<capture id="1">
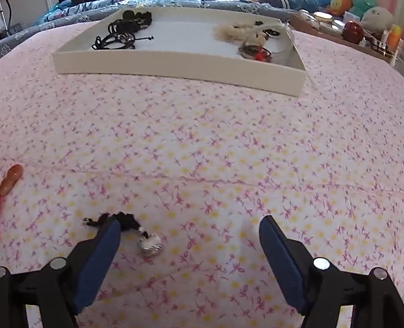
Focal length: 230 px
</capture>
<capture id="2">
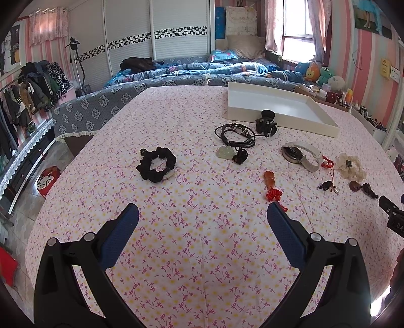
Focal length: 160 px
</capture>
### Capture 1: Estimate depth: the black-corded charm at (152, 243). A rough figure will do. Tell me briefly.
Roughly 126 millimeters.

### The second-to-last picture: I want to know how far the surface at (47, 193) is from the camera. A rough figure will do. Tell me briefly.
Close to 141 millimeters.

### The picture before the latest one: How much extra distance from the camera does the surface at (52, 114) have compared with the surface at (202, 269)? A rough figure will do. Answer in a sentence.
That's about 81 millimeters.

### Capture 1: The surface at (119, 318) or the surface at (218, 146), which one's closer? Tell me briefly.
Should be the surface at (119, 318).

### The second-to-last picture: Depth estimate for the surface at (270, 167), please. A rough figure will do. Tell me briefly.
About 168 millimeters.

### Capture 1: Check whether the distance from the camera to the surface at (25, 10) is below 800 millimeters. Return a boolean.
false

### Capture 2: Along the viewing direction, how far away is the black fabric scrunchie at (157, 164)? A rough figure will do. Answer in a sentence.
The camera is 247 millimeters from the black fabric scrunchie at (157, 164).

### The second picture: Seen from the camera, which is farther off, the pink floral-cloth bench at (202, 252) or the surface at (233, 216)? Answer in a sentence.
I'd go with the surface at (233, 216).

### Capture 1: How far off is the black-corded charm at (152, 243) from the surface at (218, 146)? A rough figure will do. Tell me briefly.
approx 91 millimeters

